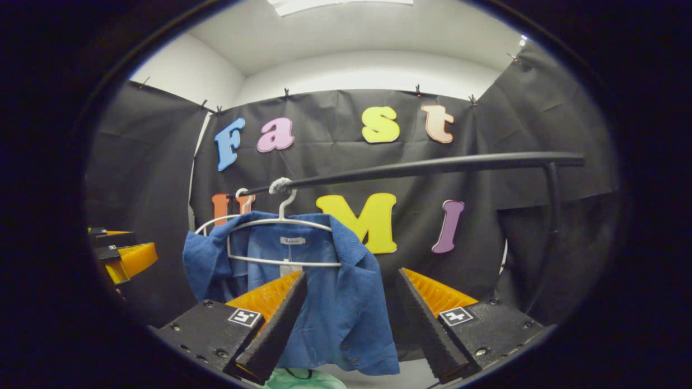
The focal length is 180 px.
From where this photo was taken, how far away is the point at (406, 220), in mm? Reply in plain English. The distance between the lens and the point at (406, 220) is 764mm.
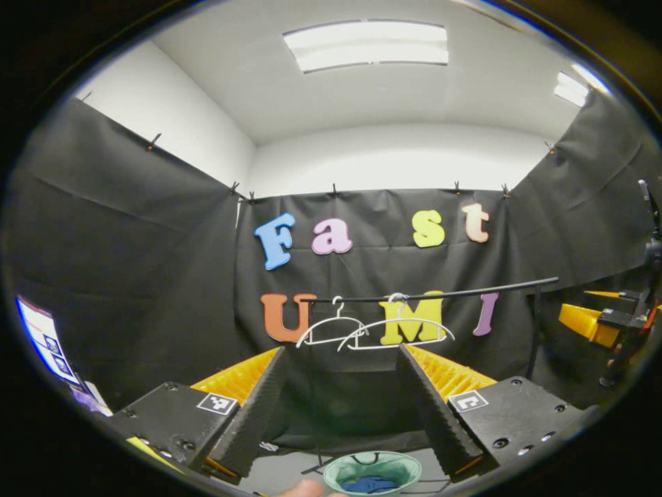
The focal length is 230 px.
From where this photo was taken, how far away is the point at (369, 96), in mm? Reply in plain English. The distance between the lens and the point at (369, 96) is 1777mm.
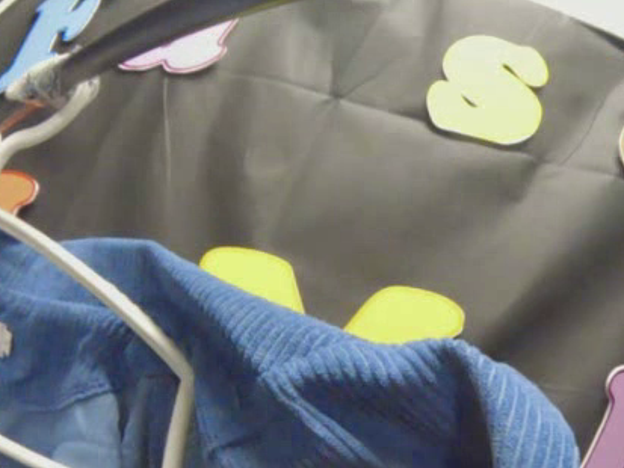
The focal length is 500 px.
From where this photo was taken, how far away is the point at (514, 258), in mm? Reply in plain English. The distance between the lens and the point at (514, 258) is 616mm.
